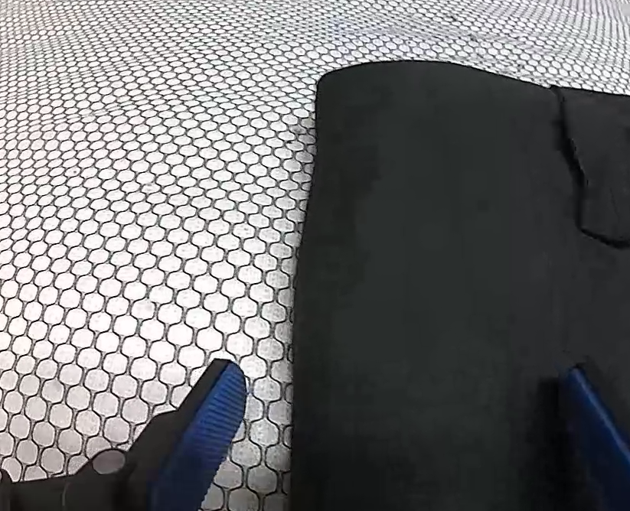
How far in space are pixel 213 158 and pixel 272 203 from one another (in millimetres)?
47

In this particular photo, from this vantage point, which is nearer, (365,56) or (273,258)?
(273,258)

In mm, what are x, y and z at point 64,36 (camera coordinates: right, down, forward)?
(-225, -183, 338)

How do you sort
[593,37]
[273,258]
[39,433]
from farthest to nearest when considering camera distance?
[593,37] > [273,258] > [39,433]

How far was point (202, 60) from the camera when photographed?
310 millimetres

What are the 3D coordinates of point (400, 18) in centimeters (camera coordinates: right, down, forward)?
(7.3, -22.3, 40.2)

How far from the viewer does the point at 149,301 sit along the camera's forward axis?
0.596ft

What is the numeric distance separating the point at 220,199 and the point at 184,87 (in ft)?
0.362

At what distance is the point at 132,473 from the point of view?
2.93 inches

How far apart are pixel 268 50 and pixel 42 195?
0.193 metres

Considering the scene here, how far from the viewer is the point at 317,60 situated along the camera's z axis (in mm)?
324

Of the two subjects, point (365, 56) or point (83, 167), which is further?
point (365, 56)

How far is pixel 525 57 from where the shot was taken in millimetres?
377

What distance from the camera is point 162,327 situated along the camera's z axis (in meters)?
0.175

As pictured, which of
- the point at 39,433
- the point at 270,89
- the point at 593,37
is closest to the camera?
the point at 39,433

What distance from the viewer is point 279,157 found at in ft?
0.811

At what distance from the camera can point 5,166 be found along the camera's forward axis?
0.760 feet

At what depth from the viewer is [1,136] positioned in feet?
0.818

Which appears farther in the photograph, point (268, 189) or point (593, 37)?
point (593, 37)

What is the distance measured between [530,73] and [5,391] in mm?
427

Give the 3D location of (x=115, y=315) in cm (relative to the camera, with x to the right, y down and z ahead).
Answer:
(-8.0, 2.3, 17.6)

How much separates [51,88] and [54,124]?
0.051m

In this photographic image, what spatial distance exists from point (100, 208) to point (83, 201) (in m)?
0.012
